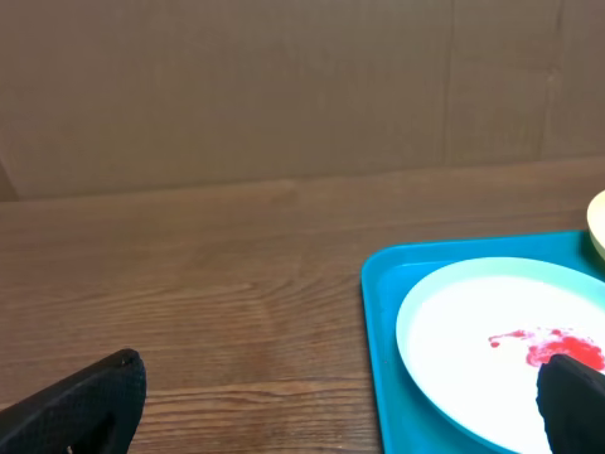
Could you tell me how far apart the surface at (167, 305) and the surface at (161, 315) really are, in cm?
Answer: I'd say 1.4 centimeters.
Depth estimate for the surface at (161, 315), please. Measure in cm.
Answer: 38.4 centimeters or so.
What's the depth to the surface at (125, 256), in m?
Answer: It's about 0.482 meters away.
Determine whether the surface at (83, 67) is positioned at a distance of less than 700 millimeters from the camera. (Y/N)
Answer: Y
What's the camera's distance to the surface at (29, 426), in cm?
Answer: It's about 6.6 centimeters away.
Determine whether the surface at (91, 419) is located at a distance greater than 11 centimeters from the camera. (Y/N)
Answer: N
